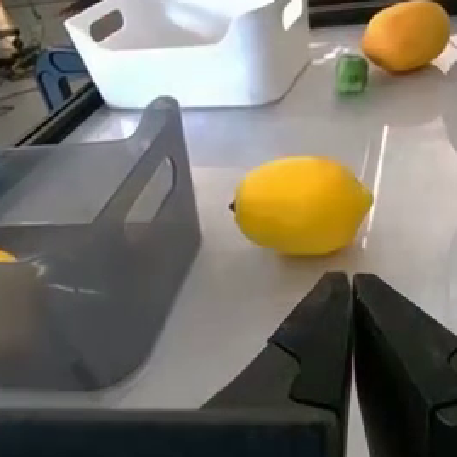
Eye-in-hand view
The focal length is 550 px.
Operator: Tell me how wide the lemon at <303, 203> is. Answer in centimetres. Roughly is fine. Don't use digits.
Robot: seven centimetres
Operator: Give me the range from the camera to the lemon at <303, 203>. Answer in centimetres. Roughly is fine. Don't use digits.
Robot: twenty-seven centimetres
